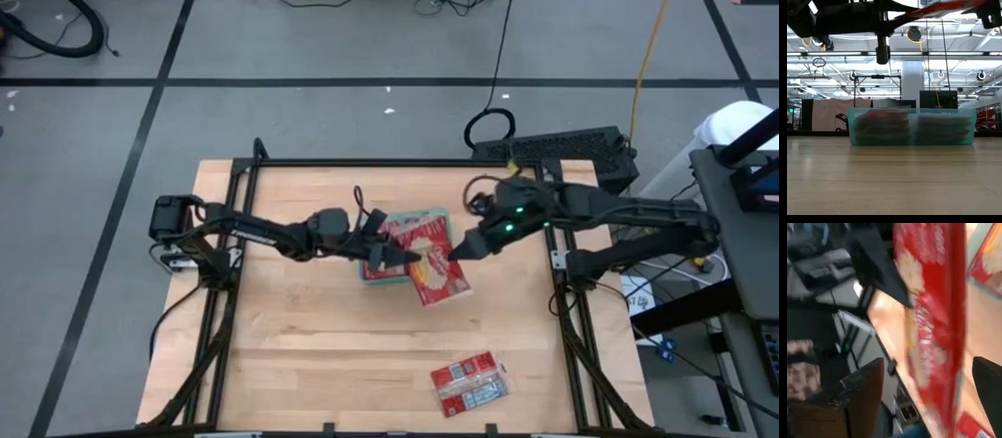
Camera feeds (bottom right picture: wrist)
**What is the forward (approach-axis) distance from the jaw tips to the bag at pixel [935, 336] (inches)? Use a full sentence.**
For the fingertips to be even with the bag at pixel [935, 336], the arm must advance 1.3in.

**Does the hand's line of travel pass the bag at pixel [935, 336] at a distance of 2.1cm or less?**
yes

